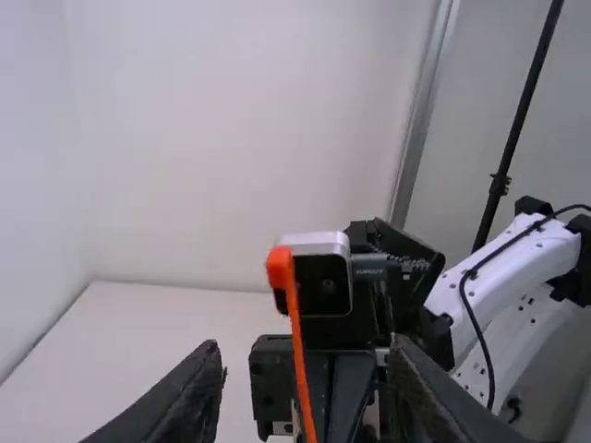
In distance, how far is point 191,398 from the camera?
0.225ft

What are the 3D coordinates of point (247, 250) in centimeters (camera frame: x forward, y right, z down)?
(96.5, -15.1, 6.8)

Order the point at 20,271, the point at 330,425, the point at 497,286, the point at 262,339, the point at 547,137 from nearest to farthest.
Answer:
the point at 330,425, the point at 262,339, the point at 497,286, the point at 20,271, the point at 547,137

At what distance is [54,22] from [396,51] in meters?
0.726

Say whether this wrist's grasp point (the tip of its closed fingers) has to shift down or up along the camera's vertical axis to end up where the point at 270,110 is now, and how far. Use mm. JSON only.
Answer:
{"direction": "up", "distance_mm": 304}

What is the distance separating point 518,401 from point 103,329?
1.264m

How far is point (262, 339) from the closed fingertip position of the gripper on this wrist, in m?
0.146

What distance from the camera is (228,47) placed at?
790mm

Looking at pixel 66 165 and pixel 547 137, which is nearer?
pixel 66 165

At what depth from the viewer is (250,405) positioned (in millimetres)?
656

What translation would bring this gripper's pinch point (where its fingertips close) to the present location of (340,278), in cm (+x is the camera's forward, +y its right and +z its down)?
(9.2, 1.8, -0.7)

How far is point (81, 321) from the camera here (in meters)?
0.806

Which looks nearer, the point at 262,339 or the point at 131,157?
the point at 262,339

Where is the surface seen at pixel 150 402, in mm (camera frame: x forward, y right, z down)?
(62, -27, 31)

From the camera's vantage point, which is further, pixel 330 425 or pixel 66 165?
pixel 66 165

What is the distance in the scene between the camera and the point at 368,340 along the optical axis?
0.207 m

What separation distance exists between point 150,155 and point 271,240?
36.4cm

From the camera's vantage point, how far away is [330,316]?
20.0 cm

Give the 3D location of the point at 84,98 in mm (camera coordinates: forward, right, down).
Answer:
(794, -487, -282)

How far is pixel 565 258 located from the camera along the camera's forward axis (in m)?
0.378

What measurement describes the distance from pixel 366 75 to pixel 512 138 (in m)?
0.364

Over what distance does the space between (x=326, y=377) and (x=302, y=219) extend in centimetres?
76.9

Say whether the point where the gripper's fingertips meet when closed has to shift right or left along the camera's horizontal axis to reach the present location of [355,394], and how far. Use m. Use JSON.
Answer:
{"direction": "right", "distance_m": 0.025}

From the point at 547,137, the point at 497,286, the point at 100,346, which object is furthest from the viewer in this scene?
the point at 547,137

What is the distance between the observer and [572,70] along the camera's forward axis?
2.721ft

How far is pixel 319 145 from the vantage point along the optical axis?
88.4 centimetres

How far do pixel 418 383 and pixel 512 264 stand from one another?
0.349m
